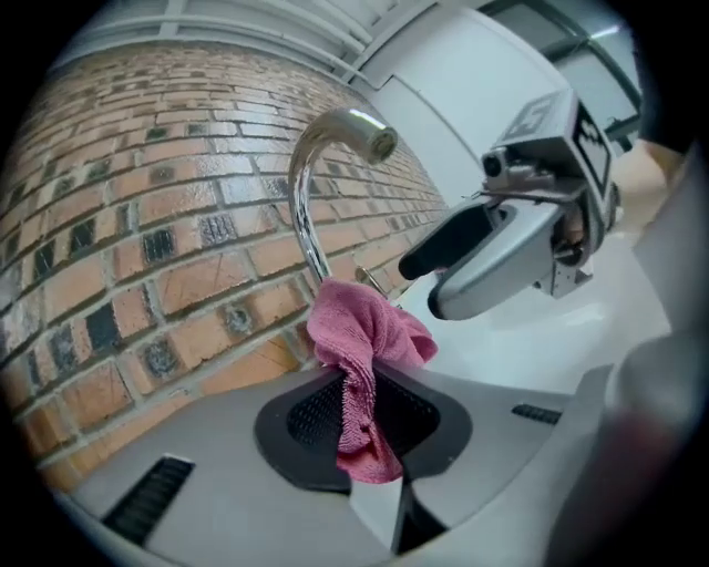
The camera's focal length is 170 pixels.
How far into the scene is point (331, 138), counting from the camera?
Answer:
~0.090 m
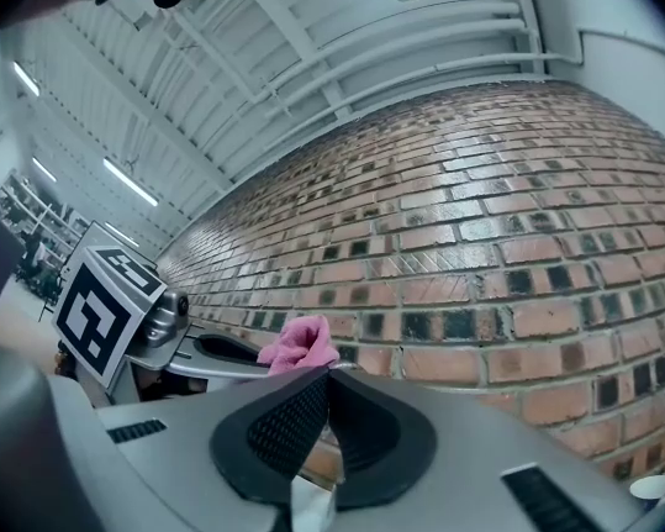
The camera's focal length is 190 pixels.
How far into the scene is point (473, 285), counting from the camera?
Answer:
~0.262 m
